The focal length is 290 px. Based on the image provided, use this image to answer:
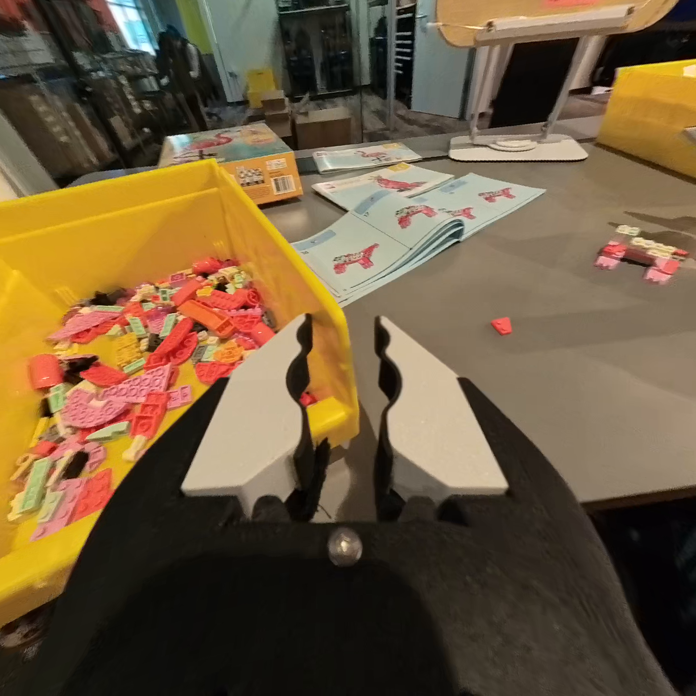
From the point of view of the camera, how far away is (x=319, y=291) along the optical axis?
12.8cm

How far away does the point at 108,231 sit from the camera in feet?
0.849

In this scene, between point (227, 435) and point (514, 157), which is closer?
point (227, 435)

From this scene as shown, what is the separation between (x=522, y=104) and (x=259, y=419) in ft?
10.423

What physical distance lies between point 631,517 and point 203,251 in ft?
1.892

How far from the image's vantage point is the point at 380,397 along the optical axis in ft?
0.689

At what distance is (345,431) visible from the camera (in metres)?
0.153

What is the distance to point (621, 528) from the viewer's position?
1.156ft

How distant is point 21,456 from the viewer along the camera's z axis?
178 mm

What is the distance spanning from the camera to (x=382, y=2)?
4093 mm

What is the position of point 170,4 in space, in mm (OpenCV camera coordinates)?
(-2805, -5413, 4607)

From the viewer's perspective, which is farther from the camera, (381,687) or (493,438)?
(493,438)

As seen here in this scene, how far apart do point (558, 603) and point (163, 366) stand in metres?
0.243

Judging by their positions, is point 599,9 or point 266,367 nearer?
point 266,367

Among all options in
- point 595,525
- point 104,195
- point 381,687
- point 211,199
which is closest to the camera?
point 381,687

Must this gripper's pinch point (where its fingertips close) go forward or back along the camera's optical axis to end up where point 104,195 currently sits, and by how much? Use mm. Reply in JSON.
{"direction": "forward", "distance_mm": 90}

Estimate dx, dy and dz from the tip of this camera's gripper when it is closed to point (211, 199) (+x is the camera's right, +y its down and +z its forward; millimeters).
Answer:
(-131, -127, 129)

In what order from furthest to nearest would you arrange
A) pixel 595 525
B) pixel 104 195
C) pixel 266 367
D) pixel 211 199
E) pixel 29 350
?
pixel 595 525 > pixel 211 199 > pixel 104 195 > pixel 29 350 > pixel 266 367

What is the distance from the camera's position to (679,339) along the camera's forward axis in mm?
225

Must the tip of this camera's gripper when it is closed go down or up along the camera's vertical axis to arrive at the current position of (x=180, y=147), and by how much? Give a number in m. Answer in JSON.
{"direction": "up", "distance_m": 0.319}

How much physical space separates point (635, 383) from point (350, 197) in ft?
1.324

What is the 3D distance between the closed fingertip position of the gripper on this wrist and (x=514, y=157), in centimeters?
56.8

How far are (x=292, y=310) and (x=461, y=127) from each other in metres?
4.272

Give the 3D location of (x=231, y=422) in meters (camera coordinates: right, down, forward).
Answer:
(-0.031, 0.020, 0.078)

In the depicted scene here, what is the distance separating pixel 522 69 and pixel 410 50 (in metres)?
2.634

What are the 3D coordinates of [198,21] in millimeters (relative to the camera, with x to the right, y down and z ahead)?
(-2557, -5589, 4994)

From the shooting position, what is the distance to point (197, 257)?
1.006 ft
